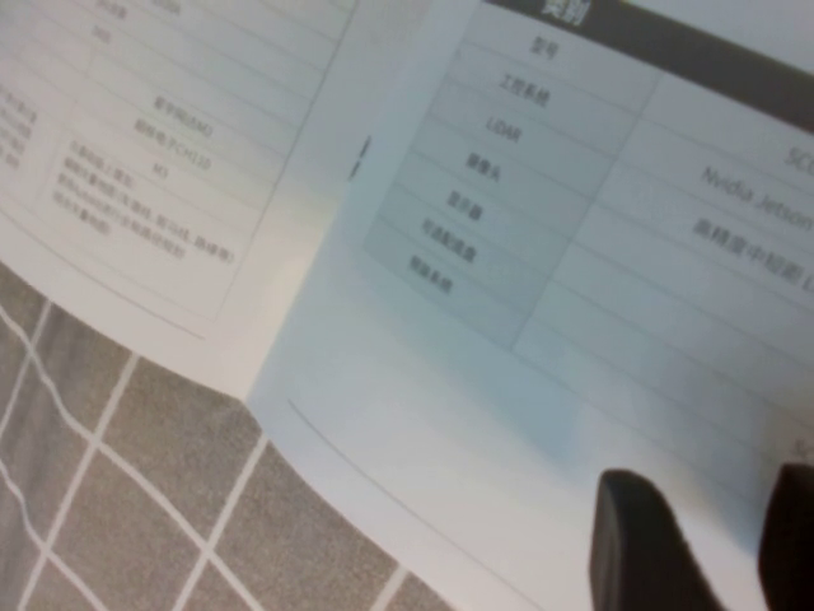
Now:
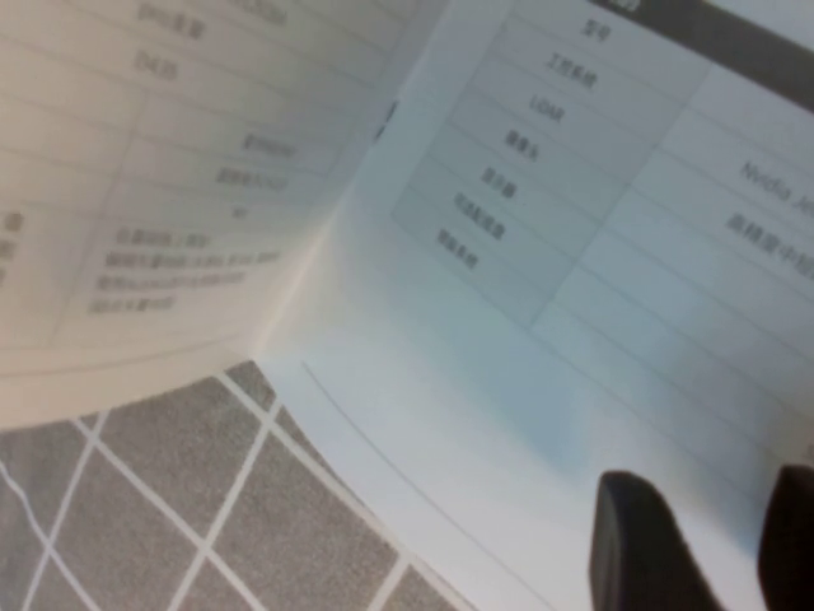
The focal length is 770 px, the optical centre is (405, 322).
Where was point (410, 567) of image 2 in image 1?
[410, 573]
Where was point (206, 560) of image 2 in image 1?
[208, 563]
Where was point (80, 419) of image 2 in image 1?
[79, 421]
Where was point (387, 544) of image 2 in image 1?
[386, 552]
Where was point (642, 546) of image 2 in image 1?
on the gripper
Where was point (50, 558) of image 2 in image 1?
[48, 560]
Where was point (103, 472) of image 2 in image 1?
[108, 475]
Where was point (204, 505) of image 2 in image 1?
[205, 508]
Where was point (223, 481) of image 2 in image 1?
[225, 484]
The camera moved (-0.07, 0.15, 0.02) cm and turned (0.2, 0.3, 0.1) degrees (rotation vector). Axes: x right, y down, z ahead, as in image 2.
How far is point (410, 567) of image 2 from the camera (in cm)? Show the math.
In image 1: (410, 573)
Lens distortion: small
Without the rotation = (410, 573) rotated by (-0.2, -0.3, -0.1) degrees = (406, 576)
Parallax in y = 576 − 567 = 9 px, too small to triangulate
Depth ≈ 16.0 cm
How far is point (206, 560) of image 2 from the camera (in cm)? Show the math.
In image 1: (208, 563)
Lens distortion: small
Without the rotation = (208, 563) rotated by (-0.2, -0.3, -0.1) degrees = (204, 567)
Parallax in y = 567 − 560 = 7 px, too small to triangulate
Depth ≈ 19.4 cm
